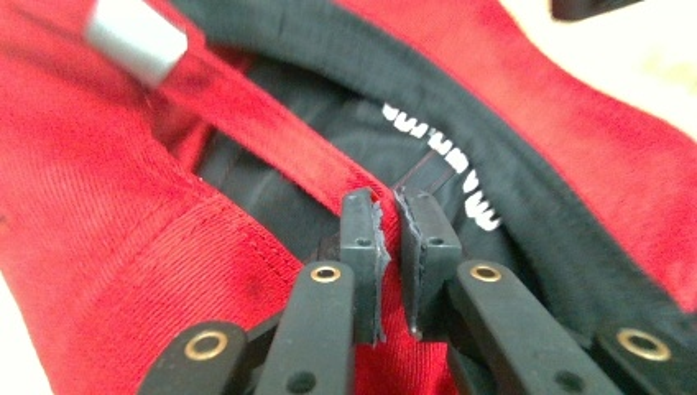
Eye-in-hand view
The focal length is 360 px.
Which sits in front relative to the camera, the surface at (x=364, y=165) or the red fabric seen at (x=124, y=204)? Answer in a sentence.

I'd say the red fabric seen at (x=124, y=204).

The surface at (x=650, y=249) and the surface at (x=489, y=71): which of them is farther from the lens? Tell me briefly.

The surface at (x=489, y=71), I'd say.

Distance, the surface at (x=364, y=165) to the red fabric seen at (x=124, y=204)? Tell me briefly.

Straight line: 0.075 m.

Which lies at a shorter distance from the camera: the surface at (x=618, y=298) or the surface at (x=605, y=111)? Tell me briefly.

Should be the surface at (x=618, y=298).

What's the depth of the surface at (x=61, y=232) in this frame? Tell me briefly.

0.081 m.

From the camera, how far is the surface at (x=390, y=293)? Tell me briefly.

0.097 m, roughly.

